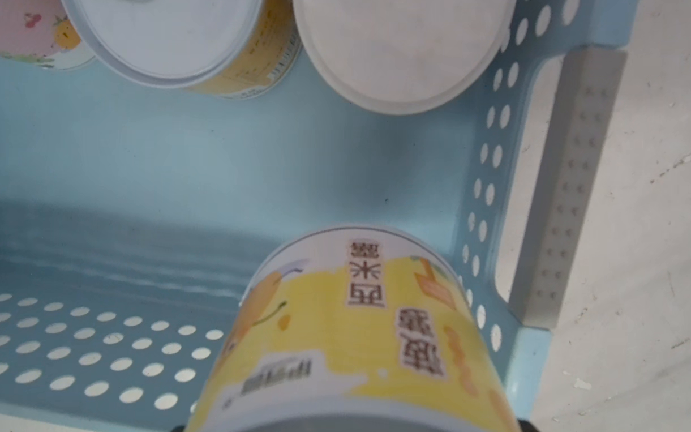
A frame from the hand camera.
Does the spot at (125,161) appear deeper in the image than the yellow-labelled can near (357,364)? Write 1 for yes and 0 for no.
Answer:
1
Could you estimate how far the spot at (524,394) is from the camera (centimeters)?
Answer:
About 12.6 cm.
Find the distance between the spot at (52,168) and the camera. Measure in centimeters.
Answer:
Maybe 21.2 cm.
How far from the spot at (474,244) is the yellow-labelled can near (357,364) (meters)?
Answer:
About 0.126 m.
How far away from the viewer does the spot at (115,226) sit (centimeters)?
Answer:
About 21.6 cm from the camera.
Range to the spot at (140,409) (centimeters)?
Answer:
The spot at (140,409) sits about 14.7 cm away.
